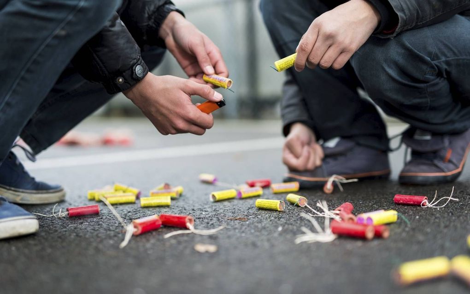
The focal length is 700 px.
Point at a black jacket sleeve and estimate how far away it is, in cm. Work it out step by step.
Position in the image: (111, 58)
Opposite edges: (97, 33), (129, 87)
Apparent size = sqrt((129 - 97)^2 + (87 - 33)^2) = 63 px
True size: about 13.6 cm
Depth = focal length * true size / apparent size = 700 * 13.6 / 63 = 151.1 cm
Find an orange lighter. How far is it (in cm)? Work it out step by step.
Position in the image: (211, 105)
Opposite edges: (199, 109), (225, 103)
Apparent size = sqrt((225 - 199)^2 + (109 - 103)^2) = 27 px
True size: about 6.1 cm
Depth = focal length * true size / apparent size = 700 * 6.1 / 27 = 158.1 cm
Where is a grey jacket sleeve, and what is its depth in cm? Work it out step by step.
Position in the image: (293, 106)
Opposite edges: (288, 73), (288, 134)
Apparent size = 134 - 73 = 61 px
True size: about 16.9 cm
Depth = focal length * true size / apparent size = 700 * 16.9 / 61 = 193.9 cm
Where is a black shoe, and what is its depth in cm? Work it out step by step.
Position in the image: (344, 165)
Opposite edges: (285, 176), (387, 156)
Apparent size = sqrt((387 - 285)^2 + (176 - 156)^2) = 104 px
True size: about 28.2 cm
Depth = focal length * true size / apparent size = 700 * 28.2 / 104 = 189.8 cm
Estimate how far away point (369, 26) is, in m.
1.569
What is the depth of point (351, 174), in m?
1.885
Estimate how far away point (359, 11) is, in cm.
155.5
